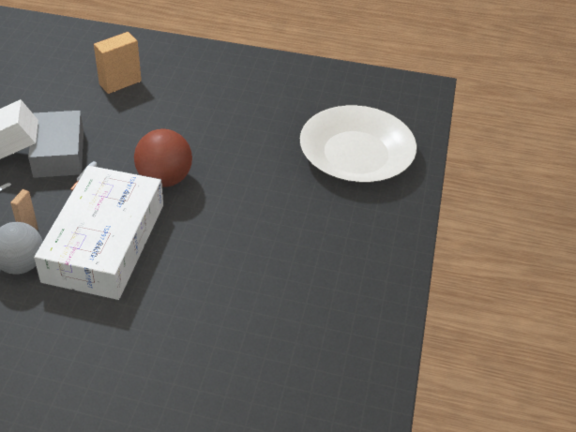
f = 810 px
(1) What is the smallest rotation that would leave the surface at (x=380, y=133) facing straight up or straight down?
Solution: 28 degrees
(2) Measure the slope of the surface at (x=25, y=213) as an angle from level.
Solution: 90 degrees
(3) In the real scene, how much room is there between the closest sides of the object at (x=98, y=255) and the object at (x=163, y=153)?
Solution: 0.9 centimetres
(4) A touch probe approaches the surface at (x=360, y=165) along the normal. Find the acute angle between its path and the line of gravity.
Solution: 0 degrees
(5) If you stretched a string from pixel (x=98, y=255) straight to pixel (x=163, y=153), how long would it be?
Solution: 15.5 centimetres
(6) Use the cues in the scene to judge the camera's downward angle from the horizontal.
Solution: 46 degrees
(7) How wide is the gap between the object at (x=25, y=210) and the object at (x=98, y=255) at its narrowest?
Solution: 3.6 centimetres
